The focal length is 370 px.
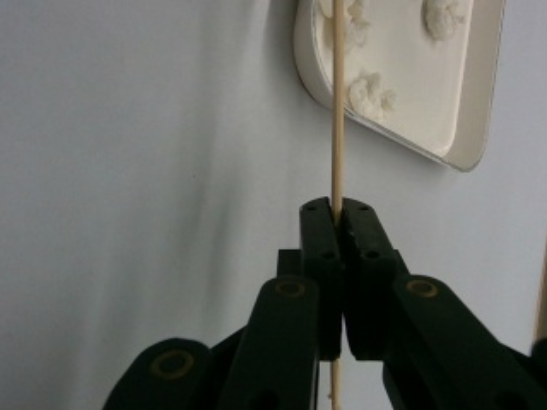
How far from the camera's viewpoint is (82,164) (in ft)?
0.330

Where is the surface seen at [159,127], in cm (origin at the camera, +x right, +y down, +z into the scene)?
(-3.3, -2.3, 11.3)

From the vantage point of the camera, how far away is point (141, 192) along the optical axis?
0.110 metres

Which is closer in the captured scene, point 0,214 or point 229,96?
point 0,214

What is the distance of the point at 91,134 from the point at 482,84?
0.219 m

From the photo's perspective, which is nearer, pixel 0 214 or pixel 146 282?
pixel 0 214

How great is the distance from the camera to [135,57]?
0.107 m

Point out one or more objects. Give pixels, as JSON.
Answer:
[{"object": "skewer", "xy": [335, 110]}]

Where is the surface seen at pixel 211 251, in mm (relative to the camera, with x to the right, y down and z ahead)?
(-20, 16, 126)

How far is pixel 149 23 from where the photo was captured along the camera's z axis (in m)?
0.109

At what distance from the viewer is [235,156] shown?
0.424ft

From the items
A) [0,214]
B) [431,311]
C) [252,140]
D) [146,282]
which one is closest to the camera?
[431,311]

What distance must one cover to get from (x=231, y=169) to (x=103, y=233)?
4.5cm

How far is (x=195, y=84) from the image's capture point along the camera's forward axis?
0.391 ft

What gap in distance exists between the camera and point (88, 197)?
0.334 ft

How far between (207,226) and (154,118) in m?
0.037

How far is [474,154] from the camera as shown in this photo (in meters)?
0.210

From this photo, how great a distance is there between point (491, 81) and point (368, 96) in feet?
0.372
